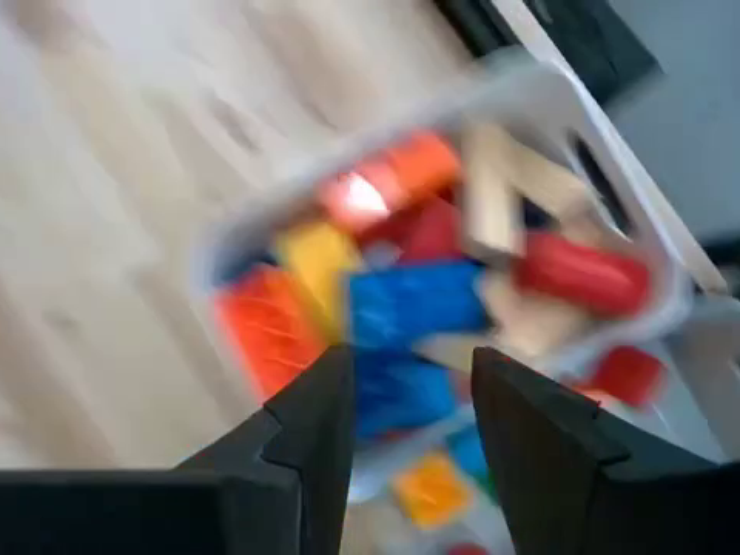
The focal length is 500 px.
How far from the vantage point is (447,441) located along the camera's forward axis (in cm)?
26.0

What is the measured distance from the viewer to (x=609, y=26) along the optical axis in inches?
11.71

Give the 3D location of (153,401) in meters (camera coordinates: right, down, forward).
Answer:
(-0.125, 0.072, 0.286)

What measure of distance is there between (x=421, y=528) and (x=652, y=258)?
193 mm

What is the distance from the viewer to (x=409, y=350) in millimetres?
220

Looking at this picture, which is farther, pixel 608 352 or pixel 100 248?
pixel 100 248

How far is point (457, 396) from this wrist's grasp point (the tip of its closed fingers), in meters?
0.125

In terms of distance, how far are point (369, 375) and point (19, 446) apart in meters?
0.221

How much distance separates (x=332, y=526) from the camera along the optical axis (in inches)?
3.08

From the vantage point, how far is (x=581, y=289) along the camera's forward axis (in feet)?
0.714

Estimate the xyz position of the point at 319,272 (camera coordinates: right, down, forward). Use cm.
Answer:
(-2.2, -0.2, 22.0)

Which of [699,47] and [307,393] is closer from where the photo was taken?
[307,393]

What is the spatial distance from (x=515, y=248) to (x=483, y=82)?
0.080m

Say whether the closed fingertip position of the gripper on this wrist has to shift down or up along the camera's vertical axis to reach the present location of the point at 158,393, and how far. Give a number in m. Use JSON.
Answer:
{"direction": "down", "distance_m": 0.048}

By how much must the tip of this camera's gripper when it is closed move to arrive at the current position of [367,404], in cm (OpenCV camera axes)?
(-1.1, 3.6, 10.8)

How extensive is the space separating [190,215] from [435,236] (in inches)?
5.67

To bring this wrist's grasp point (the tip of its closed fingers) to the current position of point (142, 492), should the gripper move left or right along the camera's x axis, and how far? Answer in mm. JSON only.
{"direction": "left", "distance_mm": 26}

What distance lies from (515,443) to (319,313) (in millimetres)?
144

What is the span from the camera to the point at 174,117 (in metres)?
0.288

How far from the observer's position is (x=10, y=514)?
1.37 inches

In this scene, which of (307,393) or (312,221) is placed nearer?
(307,393)

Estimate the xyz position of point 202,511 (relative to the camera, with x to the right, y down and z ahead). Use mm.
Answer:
(-12, 16, 35)

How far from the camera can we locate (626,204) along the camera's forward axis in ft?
0.712

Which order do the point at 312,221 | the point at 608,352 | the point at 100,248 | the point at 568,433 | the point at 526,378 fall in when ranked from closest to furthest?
1. the point at 568,433
2. the point at 526,378
3. the point at 312,221
4. the point at 608,352
5. the point at 100,248

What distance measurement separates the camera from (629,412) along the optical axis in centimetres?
27.3

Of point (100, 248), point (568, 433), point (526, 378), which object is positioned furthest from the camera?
point (100, 248)

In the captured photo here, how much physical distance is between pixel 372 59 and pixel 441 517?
10.12 inches
